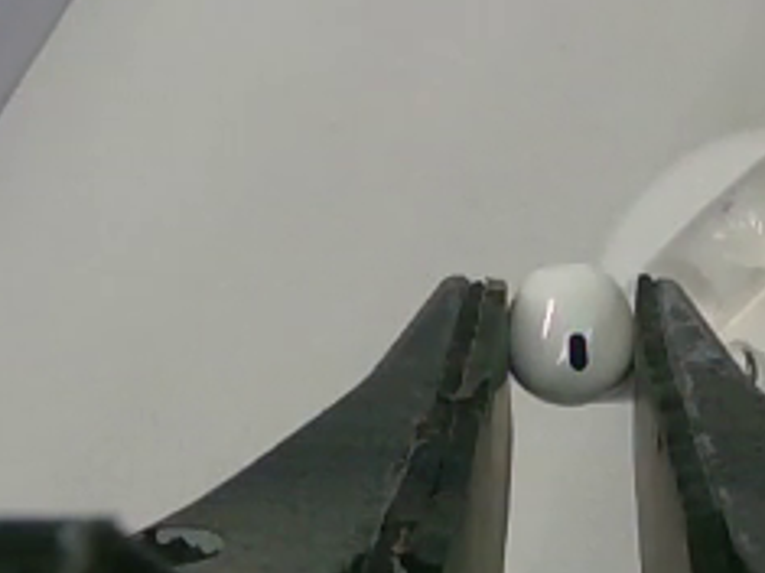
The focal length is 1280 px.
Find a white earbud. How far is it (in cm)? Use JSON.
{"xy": [574, 323], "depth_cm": 14.3}
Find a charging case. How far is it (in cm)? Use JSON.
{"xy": [747, 200], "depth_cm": 16.8}
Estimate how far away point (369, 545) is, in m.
0.075
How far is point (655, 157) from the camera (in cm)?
45.9
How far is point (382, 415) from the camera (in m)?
0.101
